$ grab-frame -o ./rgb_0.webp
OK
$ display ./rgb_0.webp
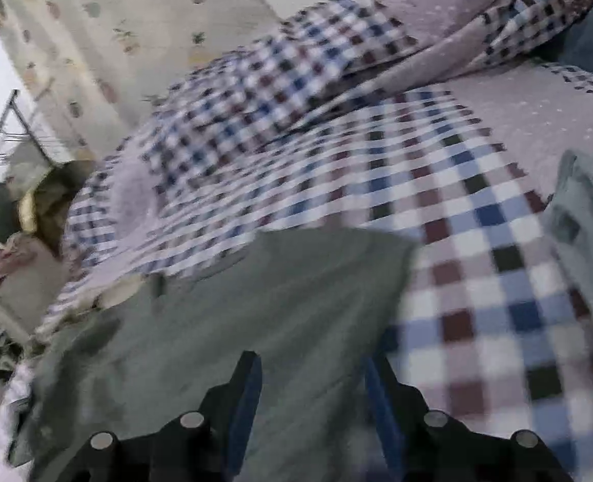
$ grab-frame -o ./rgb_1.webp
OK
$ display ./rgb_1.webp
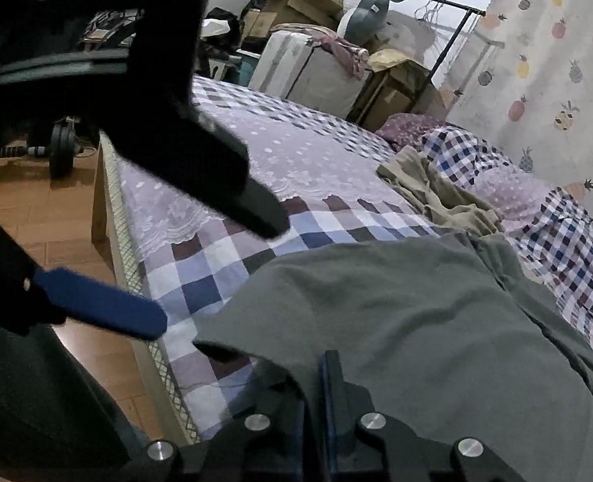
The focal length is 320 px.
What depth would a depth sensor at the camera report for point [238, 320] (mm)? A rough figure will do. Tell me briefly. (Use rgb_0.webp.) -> 279 mm, roughly.
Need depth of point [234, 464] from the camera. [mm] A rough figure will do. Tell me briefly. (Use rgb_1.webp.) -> 58 mm, roughly.
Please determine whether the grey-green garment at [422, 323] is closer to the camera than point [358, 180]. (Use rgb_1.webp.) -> Yes.
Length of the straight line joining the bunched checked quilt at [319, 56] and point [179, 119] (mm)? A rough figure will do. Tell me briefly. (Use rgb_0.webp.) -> approx 346 mm
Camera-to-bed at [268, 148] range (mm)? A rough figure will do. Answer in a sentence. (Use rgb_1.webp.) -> Its depth is about 337 mm.
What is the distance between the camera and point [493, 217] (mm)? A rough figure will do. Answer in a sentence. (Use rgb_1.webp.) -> The camera is 461 mm from point [493, 217].
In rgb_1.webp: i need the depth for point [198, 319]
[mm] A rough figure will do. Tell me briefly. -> Depth: 195 mm.
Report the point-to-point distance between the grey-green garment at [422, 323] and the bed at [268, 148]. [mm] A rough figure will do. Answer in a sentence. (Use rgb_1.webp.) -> It comes to 241 mm.
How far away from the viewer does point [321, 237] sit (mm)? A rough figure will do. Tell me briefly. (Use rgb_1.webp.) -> Close to 246 mm.
